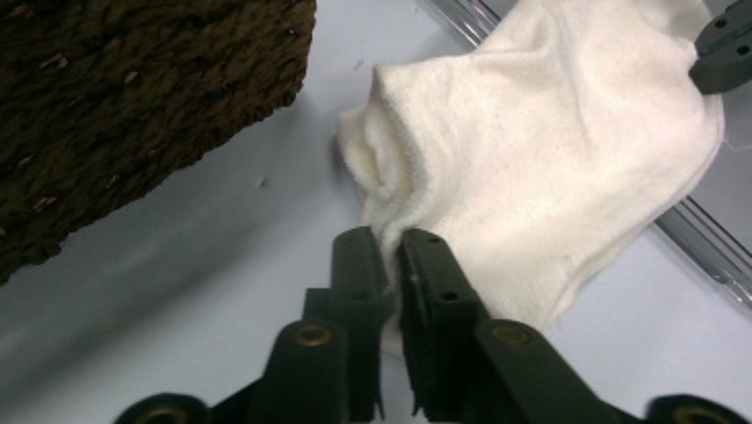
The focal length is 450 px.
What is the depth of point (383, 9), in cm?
15.8
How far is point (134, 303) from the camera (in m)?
0.11
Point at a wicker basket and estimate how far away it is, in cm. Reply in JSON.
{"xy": [81, 87], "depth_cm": 7.9}
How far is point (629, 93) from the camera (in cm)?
13.8
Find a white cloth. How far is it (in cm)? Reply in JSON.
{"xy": [529, 145], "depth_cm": 11.8}
